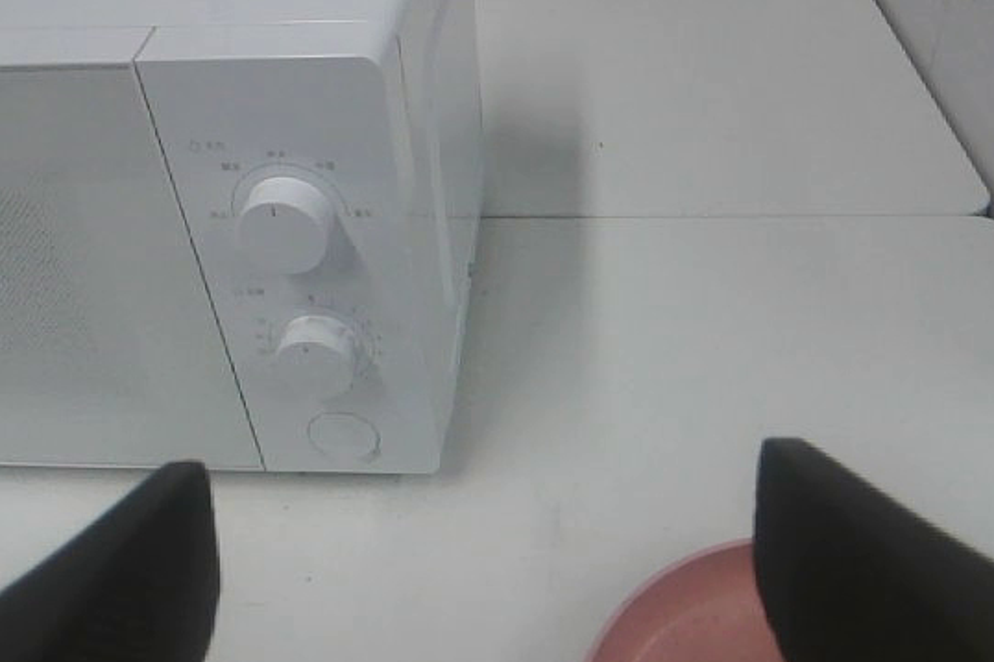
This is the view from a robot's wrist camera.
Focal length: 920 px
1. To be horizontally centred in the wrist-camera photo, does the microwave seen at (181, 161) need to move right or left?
right
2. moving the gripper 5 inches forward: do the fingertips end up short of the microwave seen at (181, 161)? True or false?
true
